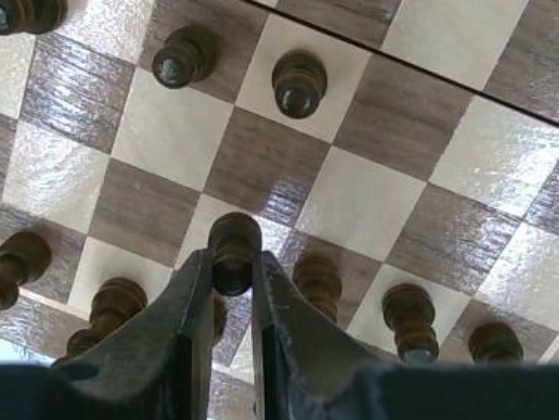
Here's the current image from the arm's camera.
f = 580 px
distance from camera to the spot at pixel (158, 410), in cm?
7.5 centimetres
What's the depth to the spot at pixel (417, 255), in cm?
18.6 centimetres
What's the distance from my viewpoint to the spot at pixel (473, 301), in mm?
191 millimetres
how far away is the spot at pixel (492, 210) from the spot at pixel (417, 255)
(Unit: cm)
2.6 centimetres
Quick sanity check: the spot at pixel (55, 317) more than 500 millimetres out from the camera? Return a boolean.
false
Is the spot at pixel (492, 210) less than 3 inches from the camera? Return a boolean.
false
